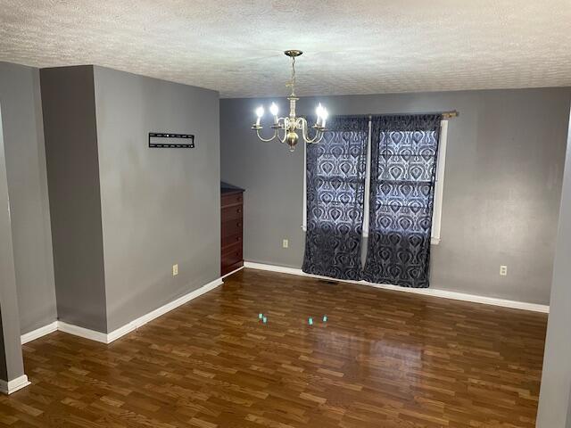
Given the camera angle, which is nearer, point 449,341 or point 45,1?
point 45,1

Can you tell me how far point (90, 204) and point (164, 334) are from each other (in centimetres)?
127

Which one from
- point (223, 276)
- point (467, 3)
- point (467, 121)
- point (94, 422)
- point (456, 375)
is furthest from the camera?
point (223, 276)

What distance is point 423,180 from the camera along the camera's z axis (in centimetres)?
470

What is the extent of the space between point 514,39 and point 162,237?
3.26 m

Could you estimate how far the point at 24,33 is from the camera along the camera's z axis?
7.51 ft

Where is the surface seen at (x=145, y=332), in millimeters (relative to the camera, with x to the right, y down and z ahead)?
(-1230, 1041, 3871)

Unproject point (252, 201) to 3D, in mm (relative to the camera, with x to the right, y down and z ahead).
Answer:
(-438, -158, 5754)

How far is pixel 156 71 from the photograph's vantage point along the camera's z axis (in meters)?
3.54

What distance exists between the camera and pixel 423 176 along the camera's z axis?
4691mm

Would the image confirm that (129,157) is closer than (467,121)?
Yes

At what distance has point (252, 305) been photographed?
453cm

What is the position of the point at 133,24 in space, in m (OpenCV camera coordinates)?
(-0.73, -0.91, 2.11)

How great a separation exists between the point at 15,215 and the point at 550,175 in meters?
4.78

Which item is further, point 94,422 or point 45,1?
point 94,422

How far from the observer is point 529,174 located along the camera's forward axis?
171 inches

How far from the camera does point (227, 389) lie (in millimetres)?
3008

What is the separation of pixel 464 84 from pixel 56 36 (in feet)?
10.8

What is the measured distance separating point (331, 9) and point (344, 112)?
3.23 m

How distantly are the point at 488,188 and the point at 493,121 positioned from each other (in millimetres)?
672

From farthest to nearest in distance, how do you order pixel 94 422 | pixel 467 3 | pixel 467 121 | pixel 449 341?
pixel 467 121, pixel 449 341, pixel 94 422, pixel 467 3

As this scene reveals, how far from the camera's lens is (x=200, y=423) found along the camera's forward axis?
265cm

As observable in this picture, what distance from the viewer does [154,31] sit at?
2.23 meters
